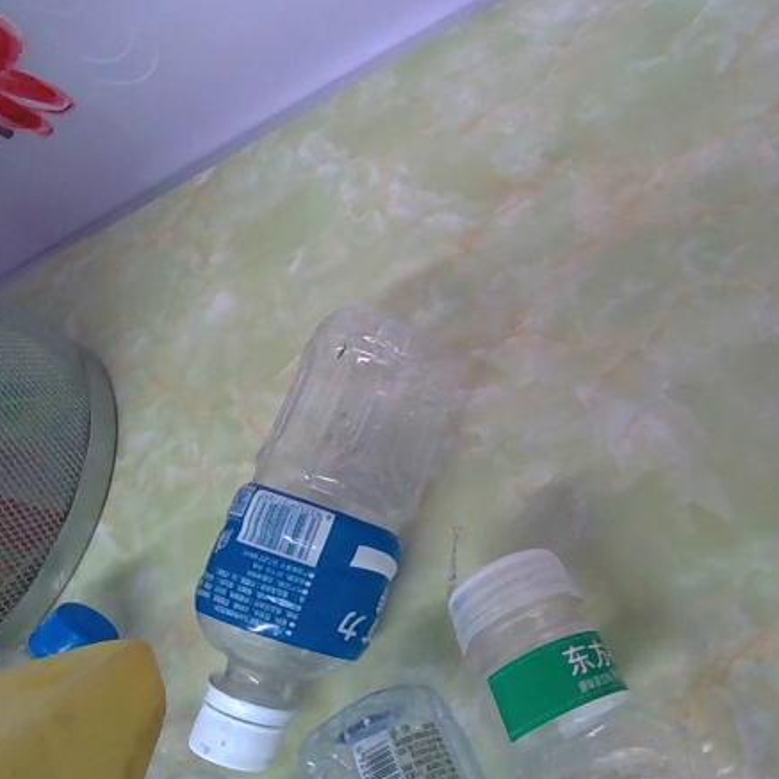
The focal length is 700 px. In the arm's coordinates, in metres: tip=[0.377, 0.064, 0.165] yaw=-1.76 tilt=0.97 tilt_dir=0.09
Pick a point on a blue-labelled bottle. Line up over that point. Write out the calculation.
Blue-labelled bottle: at (302, 565)
Spot straight below the gripper: (692, 717)
Error right in the picture ≈ -0.108 m
Error up in the picture ≈ 0.048 m
Picture right, in the arm's axes = (cos(yaw), sin(yaw)) = (cos(-1.76), sin(-1.76)) = (-0.188, -0.982)
Picture up, in the arm's axes = (-sin(yaw), cos(yaw)) = (0.982, -0.188)
Move = error right × picture right + error up × picture up = -0.108 × (-0.188, -0.982) + 0.048 × (0.982, -0.188) = (0.067, 0.097) m
Target = tip + move = (0.377, 0.064) + (0.067, 0.097) = (0.444, 0.161) m
Length of the move = √(0.067² + 0.097²) = 0.118 m
Lined up already (within 0.02 m)? 0.118 ≥ 0.02, so no
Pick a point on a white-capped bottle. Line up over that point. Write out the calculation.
White-capped bottle: at (599, 760)
Spot straight below the gripper: (692, 717)
Error right in the picture ≈ -0.016 m
Error up in the picture ≈ -0.011 m
Picture right, in the arm's axes = (cos(yaw), sin(yaw)) = (cos(-1.76), sin(-1.76)) = (-0.188, -0.982)
Picture up, in the arm's axes = (-sin(yaw), cos(yaw)) = (0.982, -0.188)
Move = error right × picture right + error up × picture up = -0.016 × (-0.188, -0.982) + (-0.011) × (0.982, -0.188) = (-0.008, 0.018) m
Target = tip + move = (0.377, 0.064) + (-0.008, 0.018) = (0.369, 0.082) m
Length of the move = √((-0.008)² + 0.018²) = 0.01970 m
Lined up already (within 0.02 m)? 0.01970 < 0.02, so yes
